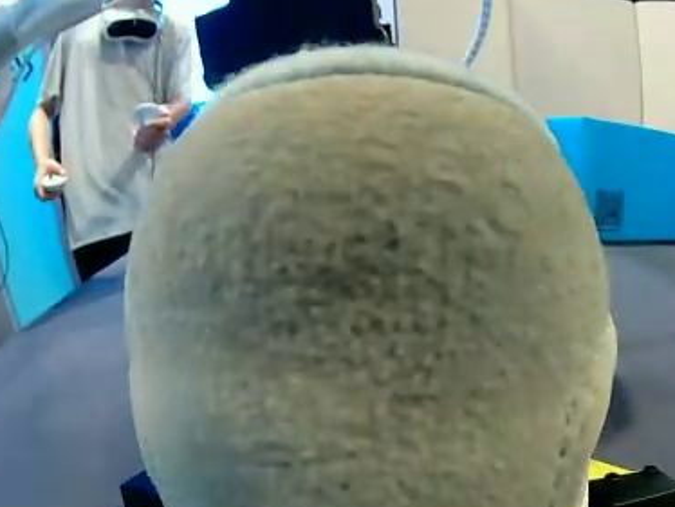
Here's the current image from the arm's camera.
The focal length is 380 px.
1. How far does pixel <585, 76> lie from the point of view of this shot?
Estimated at 168.6 cm.
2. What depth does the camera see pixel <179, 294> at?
Maybe 5.1 cm.
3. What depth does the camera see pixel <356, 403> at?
Close to 4.3 cm.
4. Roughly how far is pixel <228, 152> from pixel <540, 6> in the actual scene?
Around 243.2 cm.
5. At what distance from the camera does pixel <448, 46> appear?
I'd estimate 167.5 cm.
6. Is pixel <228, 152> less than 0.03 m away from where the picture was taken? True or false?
false
